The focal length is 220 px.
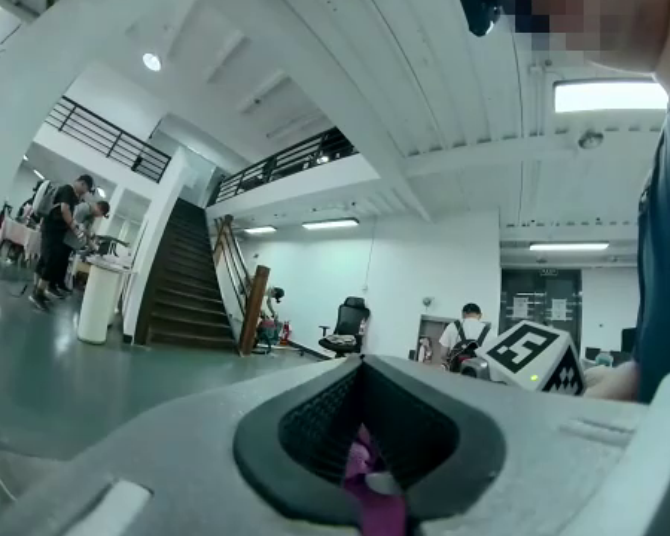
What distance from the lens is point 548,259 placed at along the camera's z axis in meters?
3.146

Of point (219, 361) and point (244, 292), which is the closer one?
point (219, 361)

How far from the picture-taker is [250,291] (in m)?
3.280

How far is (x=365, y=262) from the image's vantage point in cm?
373.3

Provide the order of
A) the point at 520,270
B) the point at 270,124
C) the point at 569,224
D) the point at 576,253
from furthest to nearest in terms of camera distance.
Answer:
1. the point at 270,124
2. the point at 520,270
3. the point at 576,253
4. the point at 569,224

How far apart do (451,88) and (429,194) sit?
1.563 meters

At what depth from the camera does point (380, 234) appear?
3676 millimetres

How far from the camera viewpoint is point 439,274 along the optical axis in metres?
2.895

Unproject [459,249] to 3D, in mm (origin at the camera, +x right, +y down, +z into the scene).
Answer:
(1710, -241, 2798)

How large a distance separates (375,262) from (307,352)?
2.062 m

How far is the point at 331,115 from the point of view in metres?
1.592

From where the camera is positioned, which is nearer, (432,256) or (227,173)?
(432,256)

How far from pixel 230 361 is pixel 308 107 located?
602.2cm

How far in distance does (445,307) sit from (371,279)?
1265 millimetres

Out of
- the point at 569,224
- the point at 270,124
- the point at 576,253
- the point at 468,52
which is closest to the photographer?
the point at 468,52

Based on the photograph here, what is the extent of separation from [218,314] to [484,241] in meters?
4.055

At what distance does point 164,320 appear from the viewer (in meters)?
2.566

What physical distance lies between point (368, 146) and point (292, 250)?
3.417 m

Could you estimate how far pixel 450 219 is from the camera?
2.953 meters

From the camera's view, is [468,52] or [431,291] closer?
[468,52]

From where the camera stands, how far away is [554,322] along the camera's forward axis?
3.488 m

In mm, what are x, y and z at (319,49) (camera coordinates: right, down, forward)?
(-164, -1521, 1180)

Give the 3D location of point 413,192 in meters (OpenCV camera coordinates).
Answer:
(0.909, -0.886, 2.435)
